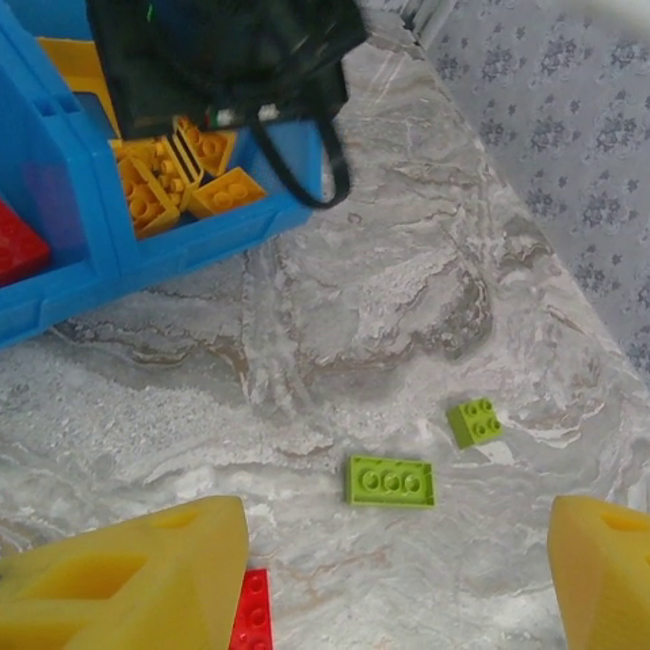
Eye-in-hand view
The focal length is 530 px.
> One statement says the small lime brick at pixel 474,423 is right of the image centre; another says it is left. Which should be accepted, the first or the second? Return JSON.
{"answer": "the first"}
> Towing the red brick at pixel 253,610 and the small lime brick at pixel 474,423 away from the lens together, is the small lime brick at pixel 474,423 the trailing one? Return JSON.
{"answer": "no"}
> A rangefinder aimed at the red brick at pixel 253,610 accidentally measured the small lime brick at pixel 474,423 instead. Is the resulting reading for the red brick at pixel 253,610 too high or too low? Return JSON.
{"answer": "too high"}
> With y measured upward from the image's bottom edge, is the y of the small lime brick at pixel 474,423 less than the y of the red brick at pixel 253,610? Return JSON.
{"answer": "no"}
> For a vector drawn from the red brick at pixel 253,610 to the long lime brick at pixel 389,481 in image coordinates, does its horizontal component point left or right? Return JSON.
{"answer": "right"}
